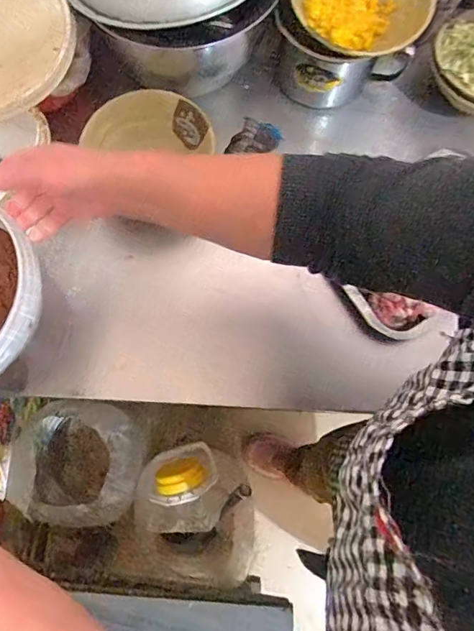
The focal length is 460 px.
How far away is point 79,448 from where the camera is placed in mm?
1238

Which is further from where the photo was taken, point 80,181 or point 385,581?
point 80,181

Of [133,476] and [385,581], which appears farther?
[133,476]

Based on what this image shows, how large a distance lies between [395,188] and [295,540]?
3.938 feet

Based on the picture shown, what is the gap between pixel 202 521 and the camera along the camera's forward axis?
0.782 m

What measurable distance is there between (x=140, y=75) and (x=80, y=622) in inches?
23.77

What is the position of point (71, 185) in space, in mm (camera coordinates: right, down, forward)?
(-140, -109, 354)

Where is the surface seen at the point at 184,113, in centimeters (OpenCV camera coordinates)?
(-7.5, -27.0, 57.6)

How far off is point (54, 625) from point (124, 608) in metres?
0.516

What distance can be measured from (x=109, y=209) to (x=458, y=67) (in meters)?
0.565

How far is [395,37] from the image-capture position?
58.1 centimetres

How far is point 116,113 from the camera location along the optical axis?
557 millimetres

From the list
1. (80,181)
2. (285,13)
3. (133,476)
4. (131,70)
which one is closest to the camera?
(80,181)

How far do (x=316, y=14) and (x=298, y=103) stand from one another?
0.424 ft

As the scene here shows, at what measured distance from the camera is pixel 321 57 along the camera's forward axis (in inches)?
22.27

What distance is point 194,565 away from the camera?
3.832 ft

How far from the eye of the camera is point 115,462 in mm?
948

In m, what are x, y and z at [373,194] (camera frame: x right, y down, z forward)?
(0.099, -0.095, 0.355)

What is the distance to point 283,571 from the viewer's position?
1.290 m

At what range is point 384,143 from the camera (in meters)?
0.689

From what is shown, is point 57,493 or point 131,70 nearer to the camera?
point 131,70

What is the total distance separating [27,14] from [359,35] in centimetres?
41.3

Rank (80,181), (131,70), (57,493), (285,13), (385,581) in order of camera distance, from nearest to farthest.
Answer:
(385,581) < (80,181) < (285,13) < (131,70) < (57,493)
